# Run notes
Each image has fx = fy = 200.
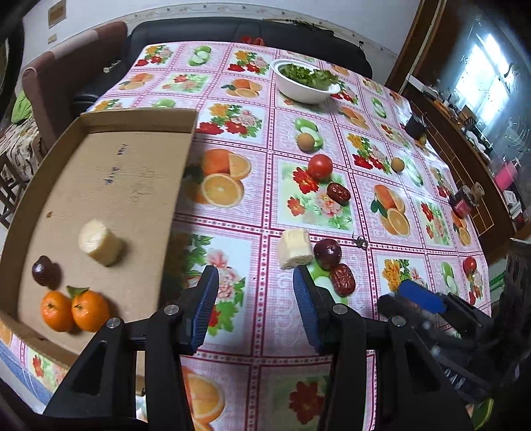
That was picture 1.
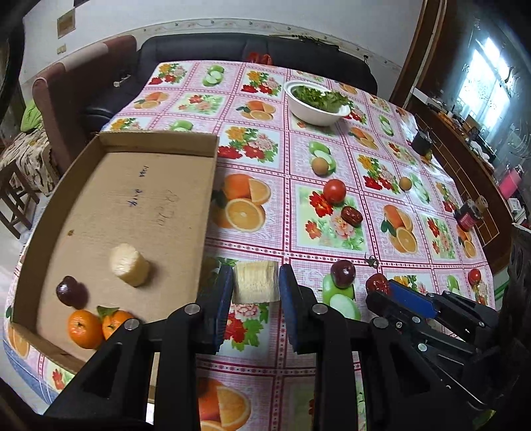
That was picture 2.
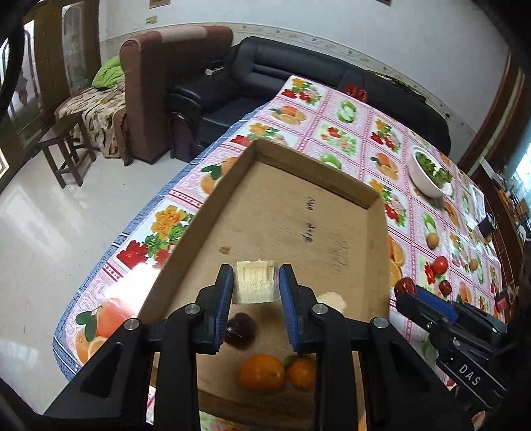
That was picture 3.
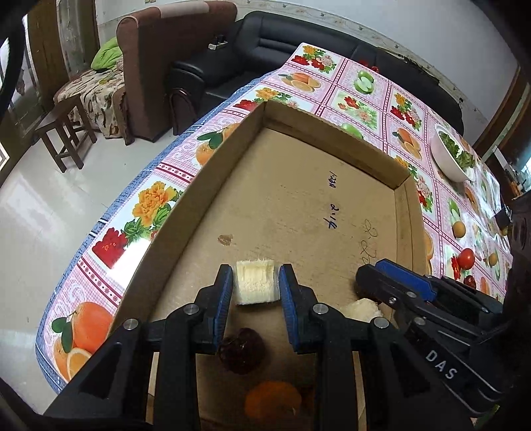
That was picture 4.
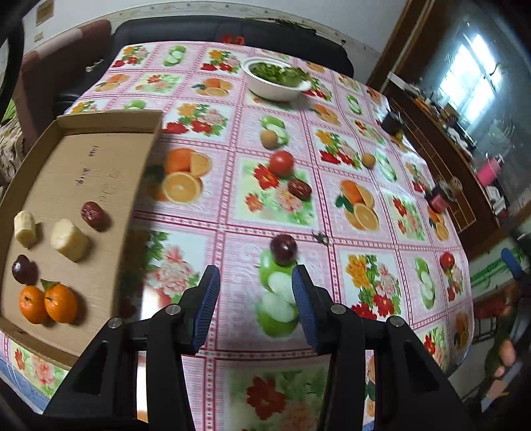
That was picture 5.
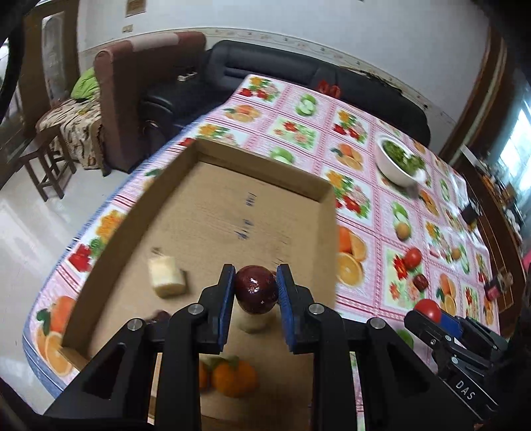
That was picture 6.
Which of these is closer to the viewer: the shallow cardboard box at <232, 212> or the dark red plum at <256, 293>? The dark red plum
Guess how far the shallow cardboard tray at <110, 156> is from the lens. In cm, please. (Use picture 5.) Roughly 20.9 centimetres
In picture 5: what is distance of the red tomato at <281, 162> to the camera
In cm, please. Roughly 24.3 centimetres
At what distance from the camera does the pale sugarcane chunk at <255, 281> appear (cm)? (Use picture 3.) Roughly 11.3 centimetres
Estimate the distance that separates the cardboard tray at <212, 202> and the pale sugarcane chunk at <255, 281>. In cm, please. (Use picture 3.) Roughly 11.7 centimetres
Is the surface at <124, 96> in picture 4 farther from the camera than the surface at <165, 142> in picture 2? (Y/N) Y
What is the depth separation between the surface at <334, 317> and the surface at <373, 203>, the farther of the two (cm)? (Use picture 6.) Roughly 24.3 centimetres
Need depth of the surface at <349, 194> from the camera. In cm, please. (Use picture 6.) Roughly 31.6 centimetres
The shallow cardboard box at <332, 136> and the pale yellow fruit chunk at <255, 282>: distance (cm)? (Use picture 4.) Roughly 18.6 centimetres
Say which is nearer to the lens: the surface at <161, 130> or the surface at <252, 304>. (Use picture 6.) The surface at <252, 304>
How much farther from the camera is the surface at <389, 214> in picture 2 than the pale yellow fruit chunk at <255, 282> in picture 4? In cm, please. 16.0 centimetres
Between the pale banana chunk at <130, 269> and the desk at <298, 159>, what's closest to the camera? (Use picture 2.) The pale banana chunk
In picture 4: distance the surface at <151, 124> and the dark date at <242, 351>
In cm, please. Roughly 140.4 centimetres
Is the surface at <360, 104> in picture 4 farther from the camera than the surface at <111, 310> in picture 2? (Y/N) Y
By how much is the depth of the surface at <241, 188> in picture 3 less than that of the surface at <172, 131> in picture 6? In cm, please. 83.7 centimetres
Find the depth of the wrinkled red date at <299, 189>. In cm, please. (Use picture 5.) Roughly 23.8 centimetres
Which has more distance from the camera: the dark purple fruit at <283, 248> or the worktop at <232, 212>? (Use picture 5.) The worktop
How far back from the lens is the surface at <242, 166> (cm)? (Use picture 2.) Roughly 28.4 centimetres
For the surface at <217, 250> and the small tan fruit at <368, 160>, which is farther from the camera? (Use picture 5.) The small tan fruit at <368, 160>
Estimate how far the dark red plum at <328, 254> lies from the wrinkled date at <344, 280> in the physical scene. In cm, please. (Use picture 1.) Roughly 3.0 centimetres
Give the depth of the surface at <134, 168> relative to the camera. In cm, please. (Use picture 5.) Roughly 21.0 centimetres
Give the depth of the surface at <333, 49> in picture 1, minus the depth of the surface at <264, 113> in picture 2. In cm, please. 63.6 centimetres
